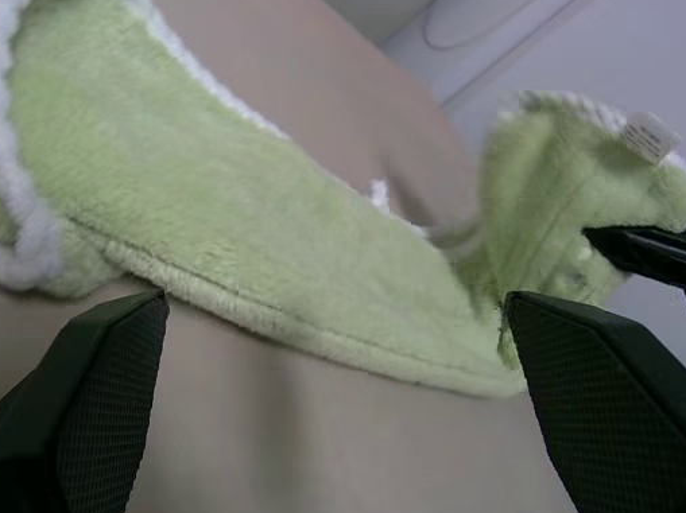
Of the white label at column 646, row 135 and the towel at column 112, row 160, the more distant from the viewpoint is the white label.
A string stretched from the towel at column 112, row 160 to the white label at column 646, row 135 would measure 242 mm.
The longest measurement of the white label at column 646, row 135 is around 24 mm.
